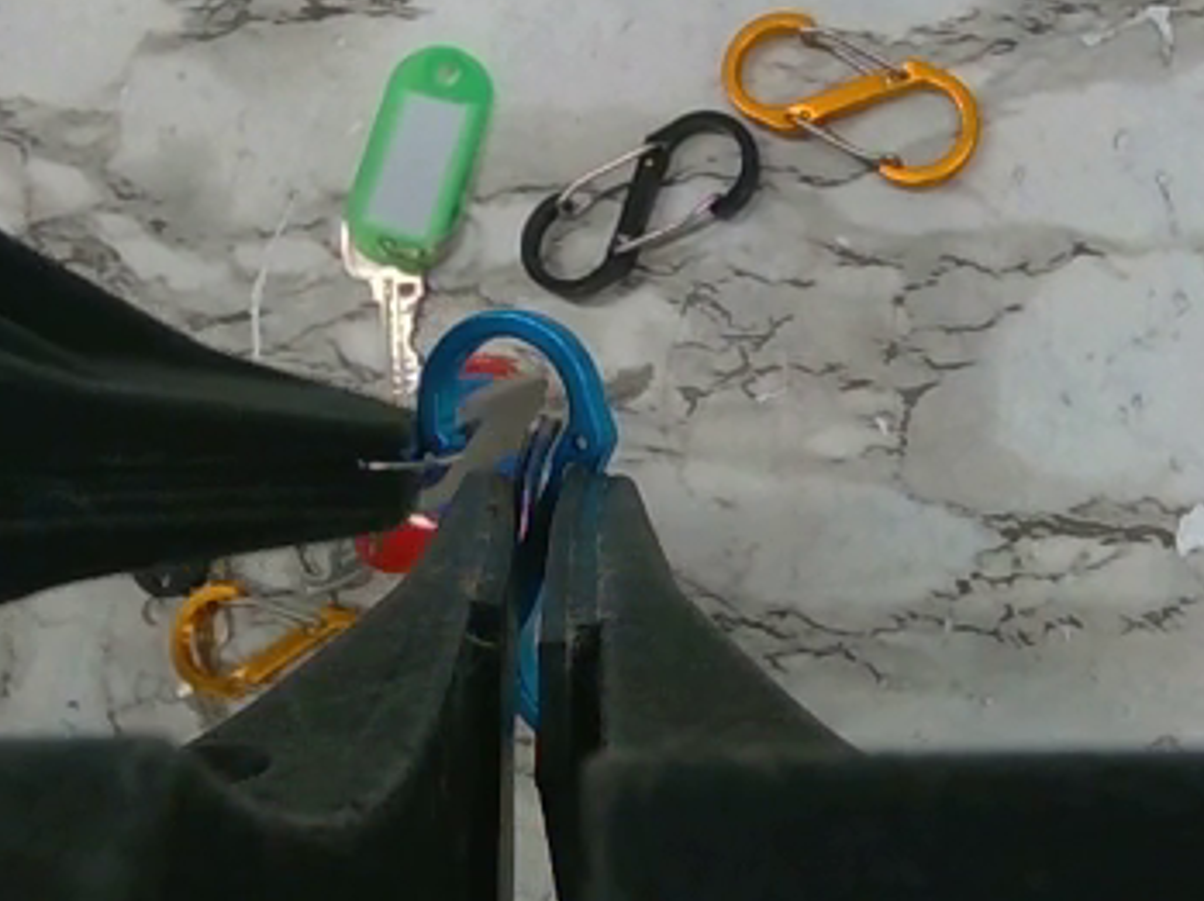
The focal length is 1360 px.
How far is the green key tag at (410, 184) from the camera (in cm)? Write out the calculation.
Physical size ≈ 4.8 cm
Opposite edges: (386, 265), (452, 50)
Size in the image = √((452 - 386)² + (265 - 50)²) = 225 px
Depth = focal length × physical size / size in the image = 1360 × 4.8 / 225 = 29.0 cm
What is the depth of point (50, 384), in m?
0.127
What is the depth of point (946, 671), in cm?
23.8
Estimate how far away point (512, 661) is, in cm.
9.7
